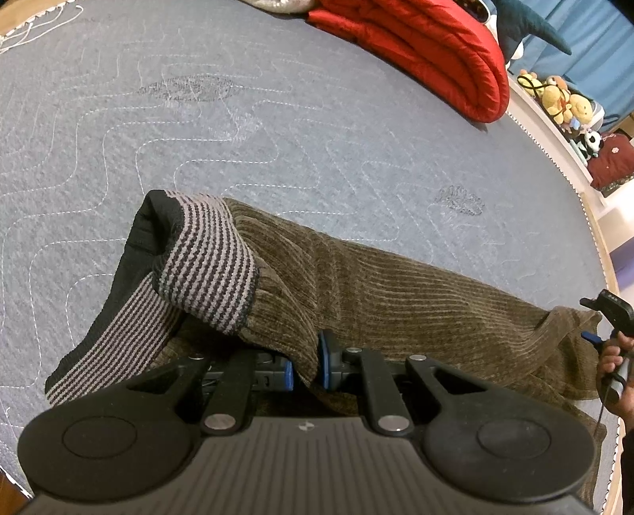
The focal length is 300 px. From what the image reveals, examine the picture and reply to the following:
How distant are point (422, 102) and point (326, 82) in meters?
0.278

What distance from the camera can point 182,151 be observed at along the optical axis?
0.918 feet

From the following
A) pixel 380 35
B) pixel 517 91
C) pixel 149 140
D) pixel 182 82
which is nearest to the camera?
pixel 149 140

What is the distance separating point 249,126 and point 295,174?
91 millimetres

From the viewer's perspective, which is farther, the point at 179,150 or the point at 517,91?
the point at 517,91

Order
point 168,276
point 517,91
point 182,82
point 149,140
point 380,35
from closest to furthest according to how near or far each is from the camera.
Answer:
1. point 168,276
2. point 149,140
3. point 182,82
4. point 380,35
5. point 517,91

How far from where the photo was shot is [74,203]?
20.9 centimetres

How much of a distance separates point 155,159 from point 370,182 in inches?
10.30

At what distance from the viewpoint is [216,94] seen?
341 mm

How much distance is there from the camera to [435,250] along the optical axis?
0.361m

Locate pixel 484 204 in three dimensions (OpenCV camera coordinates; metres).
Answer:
(0.335, -0.119, 0.485)

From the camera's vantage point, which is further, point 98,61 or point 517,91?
point 517,91

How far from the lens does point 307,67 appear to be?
0.461 m

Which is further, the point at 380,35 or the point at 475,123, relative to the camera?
the point at 475,123

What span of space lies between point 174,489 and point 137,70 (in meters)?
0.491

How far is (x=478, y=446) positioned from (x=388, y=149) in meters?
0.445

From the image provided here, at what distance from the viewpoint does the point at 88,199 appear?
217 millimetres

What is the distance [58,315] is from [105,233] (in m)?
0.084

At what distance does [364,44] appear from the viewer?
2.043 feet

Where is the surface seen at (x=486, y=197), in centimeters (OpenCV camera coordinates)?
(35.1, -13.8, 50.0)

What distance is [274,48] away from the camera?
0.459 metres

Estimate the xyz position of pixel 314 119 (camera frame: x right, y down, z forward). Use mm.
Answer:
(7, -212, 387)

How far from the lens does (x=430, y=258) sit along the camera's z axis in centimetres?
35.0
